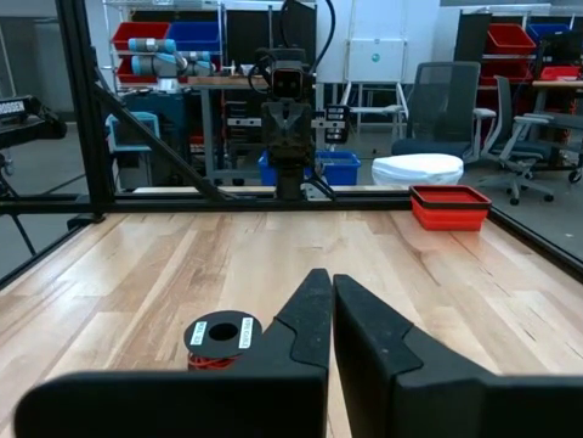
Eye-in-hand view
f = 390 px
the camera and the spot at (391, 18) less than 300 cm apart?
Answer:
Nope
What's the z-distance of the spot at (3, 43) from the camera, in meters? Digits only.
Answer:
4.572
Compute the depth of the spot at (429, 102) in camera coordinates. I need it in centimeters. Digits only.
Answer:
301.6
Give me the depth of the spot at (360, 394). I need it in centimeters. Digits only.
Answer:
7.4
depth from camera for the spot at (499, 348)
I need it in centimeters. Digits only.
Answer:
37.1
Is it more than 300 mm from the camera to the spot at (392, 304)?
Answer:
Yep
